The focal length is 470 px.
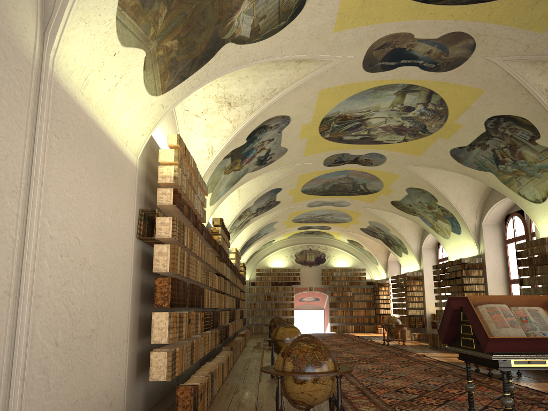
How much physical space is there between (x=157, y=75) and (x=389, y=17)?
5.01 metres

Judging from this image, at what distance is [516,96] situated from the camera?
1179 centimetres

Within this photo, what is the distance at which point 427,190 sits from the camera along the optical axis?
20026 millimetres

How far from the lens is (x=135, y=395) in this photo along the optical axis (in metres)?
7.78

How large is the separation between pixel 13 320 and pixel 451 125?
13230 mm

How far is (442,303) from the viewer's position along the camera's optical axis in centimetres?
2188

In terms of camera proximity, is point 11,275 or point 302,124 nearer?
point 11,275

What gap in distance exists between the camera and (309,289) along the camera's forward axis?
121ft

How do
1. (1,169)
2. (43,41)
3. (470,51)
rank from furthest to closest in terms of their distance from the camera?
(470,51)
(43,41)
(1,169)

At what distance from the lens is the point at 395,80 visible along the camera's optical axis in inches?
476

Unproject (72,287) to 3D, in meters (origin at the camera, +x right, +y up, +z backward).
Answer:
(-2.15, -0.77, -5.06)

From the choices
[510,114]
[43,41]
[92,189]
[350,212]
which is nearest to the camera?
[43,41]

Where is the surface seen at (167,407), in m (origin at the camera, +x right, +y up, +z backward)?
(-2.00, -3.60, -8.87)

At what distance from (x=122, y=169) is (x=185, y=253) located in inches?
98.8

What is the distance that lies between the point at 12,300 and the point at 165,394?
6.87 metres

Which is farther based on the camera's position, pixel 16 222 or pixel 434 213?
pixel 434 213

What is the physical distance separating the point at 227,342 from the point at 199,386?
1918 centimetres

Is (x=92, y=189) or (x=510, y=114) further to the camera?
(x=510, y=114)

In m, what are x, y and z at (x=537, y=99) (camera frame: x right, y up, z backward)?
(6.42, 2.81, -11.56)

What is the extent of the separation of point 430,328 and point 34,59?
1031 inches

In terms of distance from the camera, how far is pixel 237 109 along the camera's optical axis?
37.7 feet

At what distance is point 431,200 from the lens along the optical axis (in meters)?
20.8

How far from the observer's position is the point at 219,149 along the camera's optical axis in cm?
1200
